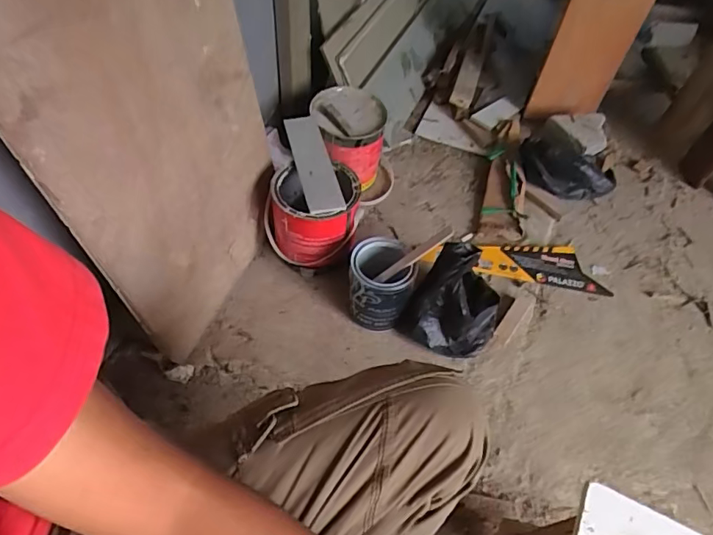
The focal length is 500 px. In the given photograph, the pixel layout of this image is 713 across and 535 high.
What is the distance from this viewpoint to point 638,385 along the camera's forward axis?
32.53 inches

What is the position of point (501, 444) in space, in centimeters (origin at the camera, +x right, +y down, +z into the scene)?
(21.8, 26.6, 75.3)

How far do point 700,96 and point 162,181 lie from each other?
1.17m

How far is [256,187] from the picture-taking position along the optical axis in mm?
856

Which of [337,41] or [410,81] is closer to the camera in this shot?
[337,41]

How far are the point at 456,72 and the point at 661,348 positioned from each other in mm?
825

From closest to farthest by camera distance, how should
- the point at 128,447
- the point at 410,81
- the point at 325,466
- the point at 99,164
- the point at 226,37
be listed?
the point at 128,447 → the point at 325,466 → the point at 99,164 → the point at 226,37 → the point at 410,81

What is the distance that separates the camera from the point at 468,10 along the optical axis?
1613mm

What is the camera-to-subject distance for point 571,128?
1.18 m

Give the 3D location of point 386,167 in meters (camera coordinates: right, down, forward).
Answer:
(0.068, -0.230, 1.151)

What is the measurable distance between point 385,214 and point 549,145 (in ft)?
1.22

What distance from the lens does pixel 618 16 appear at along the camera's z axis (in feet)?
3.23

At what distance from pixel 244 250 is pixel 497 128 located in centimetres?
68.2

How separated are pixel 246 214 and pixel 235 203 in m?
0.04

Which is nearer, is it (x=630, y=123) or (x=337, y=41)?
(x=337, y=41)

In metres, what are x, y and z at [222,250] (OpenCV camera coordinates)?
(-0.227, -0.028, 0.849)

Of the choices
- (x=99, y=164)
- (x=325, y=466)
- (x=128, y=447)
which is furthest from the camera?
(x=99, y=164)

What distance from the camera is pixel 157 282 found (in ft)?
2.18

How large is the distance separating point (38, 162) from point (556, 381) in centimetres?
77.4

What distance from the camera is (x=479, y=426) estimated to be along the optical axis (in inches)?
16.51

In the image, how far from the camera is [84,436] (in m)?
0.27

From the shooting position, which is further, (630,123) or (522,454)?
(630,123)

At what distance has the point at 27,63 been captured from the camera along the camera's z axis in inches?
17.62
